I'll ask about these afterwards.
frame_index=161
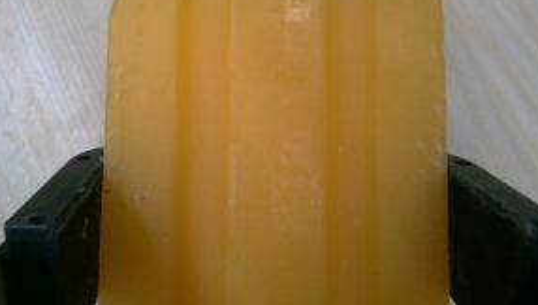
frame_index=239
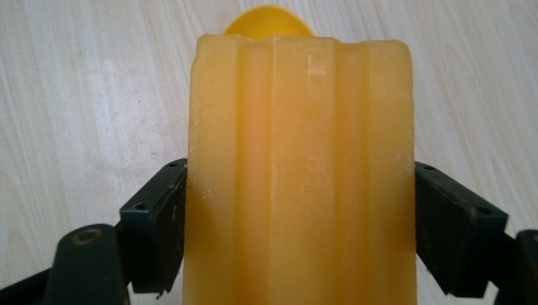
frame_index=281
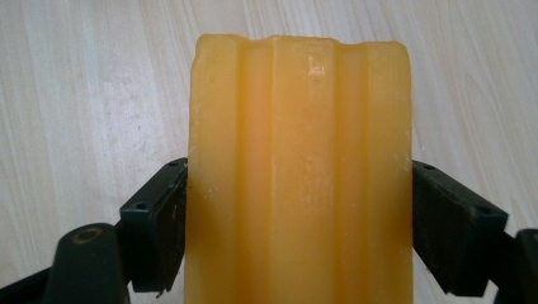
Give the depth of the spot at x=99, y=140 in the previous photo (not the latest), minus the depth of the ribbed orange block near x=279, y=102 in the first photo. 11.6 centimeters
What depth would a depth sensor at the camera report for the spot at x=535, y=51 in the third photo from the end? Roughly 16.6 centimeters
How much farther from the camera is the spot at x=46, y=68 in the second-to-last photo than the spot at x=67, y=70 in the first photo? 5.5 centimeters
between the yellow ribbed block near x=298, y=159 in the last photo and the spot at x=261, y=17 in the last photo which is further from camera The spot at x=261, y=17 in the last photo
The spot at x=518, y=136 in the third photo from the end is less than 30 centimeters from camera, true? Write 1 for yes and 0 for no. 1
